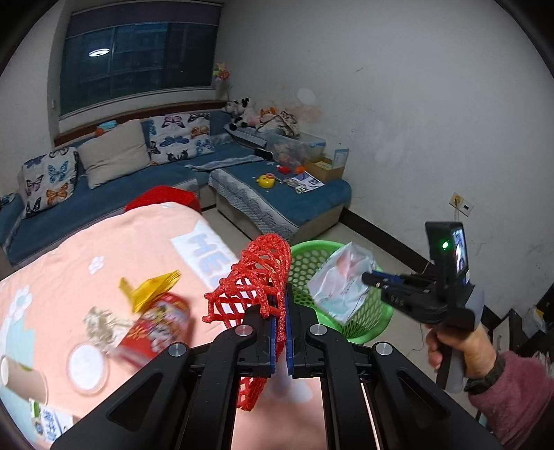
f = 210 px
[request] Compare the depth of point (402, 73) and the peach cloth-covered table at pixel (114, 242). Which is farther?
[reply] point (402, 73)
[request] How far does the package at pixel (339, 283) lie from the point of view of this shot? Use cm. Round it. Digits only.
[reply] 30
[request] The basket at pixel (379, 315) or point (300, 339), farther from camera?
[reply] basket at pixel (379, 315)
